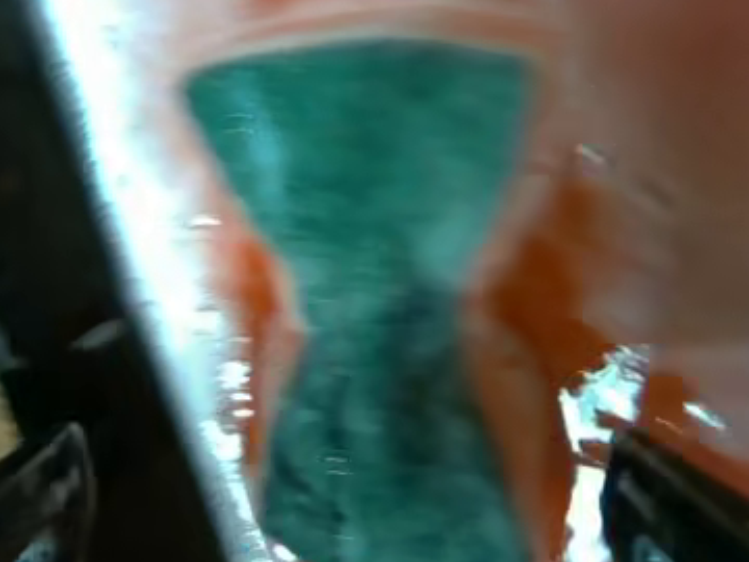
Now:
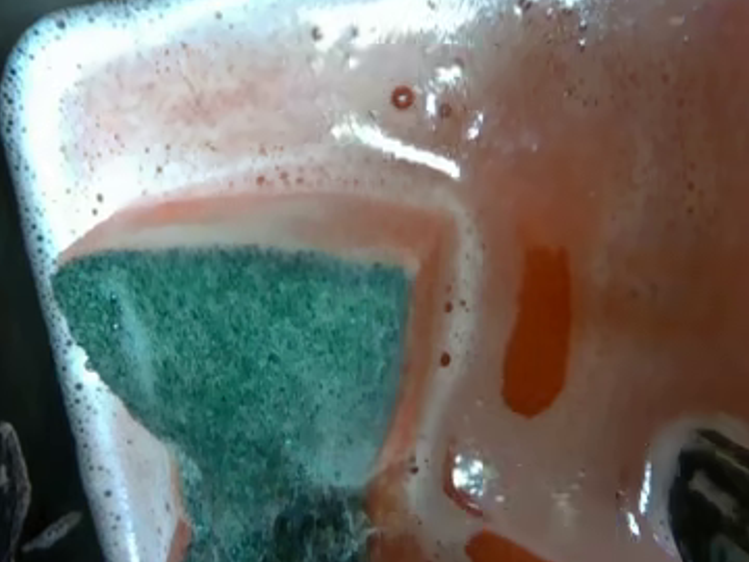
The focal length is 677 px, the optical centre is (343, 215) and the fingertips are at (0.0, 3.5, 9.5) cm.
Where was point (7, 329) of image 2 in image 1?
[33, 146]
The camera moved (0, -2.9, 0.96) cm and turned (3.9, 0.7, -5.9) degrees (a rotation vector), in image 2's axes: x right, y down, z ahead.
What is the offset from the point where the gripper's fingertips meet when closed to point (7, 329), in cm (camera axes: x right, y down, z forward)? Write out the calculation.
In image 1: (33, 146)
Lens distortion: small
Without the rotation = (33, 146) rotated by (-3.9, -0.7, 5.9) degrees = (31, 160)
Parallax in y = 160 - 329 = -169 px
Pixels from centre = 160 - 215 = -55 px
Depth = (focal length * move down - pixels from centre * move ahead) / parallax = (677 * (-2.9) - (-55) * 0.96) / (-169) = (-1963.3 - (-52.8)) / (-169) = -1910.5 / (-169) = 11.3 cm
Right of the camera = (x - centre x) * depth / focal length = (7 - 343) * 11.3 / 677 = -5.6 cm
Down from the camera = (y - centre y) * depth / focal length = (329 - 215) * 11.3 / 677 = 1.9 cm
From the fingertips = (right, down, depth) - fingertips = (-5.6, 1.9, 11.3) - (0.0, 3.5, 9.5) = (-5.6, -1.6, 1.8) cm
If I closed now, would that point be between the fingertips? no
